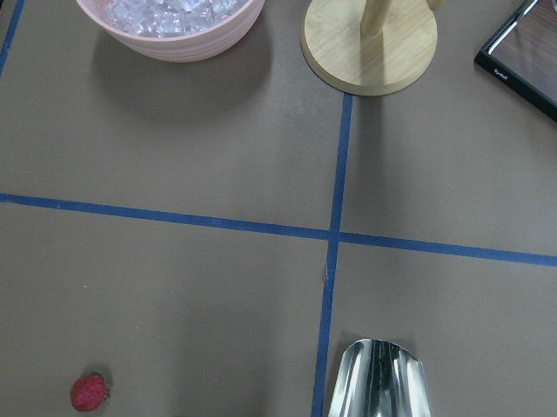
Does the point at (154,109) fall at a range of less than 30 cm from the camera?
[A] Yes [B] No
B
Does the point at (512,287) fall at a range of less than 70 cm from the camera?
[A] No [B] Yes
B
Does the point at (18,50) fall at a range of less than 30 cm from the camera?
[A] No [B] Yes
A
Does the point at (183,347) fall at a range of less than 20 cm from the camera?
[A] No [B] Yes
A
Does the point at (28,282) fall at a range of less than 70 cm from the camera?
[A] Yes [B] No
A
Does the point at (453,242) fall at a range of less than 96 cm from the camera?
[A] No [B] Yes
B
